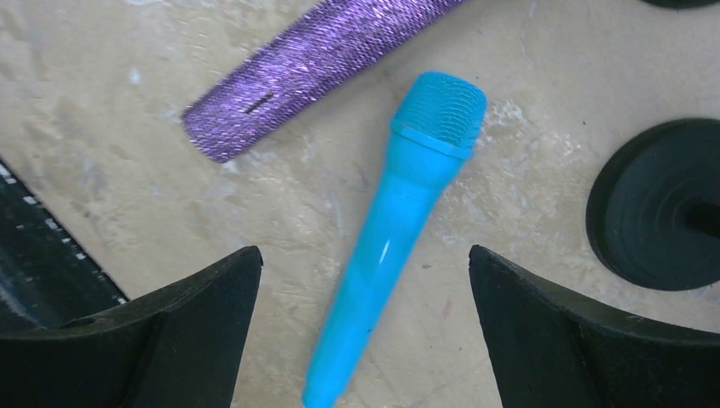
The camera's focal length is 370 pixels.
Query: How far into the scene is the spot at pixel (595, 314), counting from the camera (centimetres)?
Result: Approximately 7.7 cm.
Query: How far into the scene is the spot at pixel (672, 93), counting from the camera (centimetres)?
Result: Approximately 21.6 cm.
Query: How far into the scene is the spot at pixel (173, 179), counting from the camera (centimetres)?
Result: Approximately 23.8 cm.
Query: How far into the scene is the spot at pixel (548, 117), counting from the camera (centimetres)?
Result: Approximately 22.2 cm.
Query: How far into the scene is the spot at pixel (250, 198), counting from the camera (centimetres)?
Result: Approximately 24.1 cm.
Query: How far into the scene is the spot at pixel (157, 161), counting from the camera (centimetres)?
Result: Approximately 23.5 cm.
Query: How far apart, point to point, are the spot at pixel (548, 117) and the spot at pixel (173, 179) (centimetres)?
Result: Approximately 23.9 cm.
